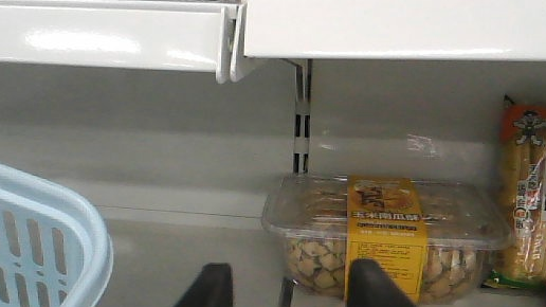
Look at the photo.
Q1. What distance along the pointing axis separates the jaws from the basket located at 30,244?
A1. 19.8 cm.

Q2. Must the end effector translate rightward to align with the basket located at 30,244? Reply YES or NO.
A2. NO.

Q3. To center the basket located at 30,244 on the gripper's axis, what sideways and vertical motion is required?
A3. Left 16.3 cm; down 9.3 cm.

